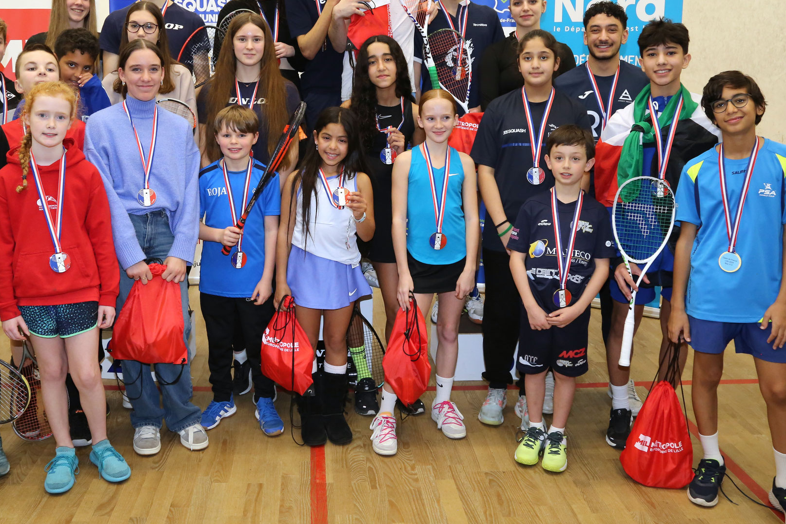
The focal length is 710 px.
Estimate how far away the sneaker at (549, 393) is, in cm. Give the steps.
Edge pixels: (549, 371), (547, 414)
Real size across the view ≈ 21.4 cm
Size in the image = √((549 - 547)² + (414 - 371)²) = 43 px
Distance = focal length × real size / size in the image = 710 × 21.4 / 43 = 353.3 cm
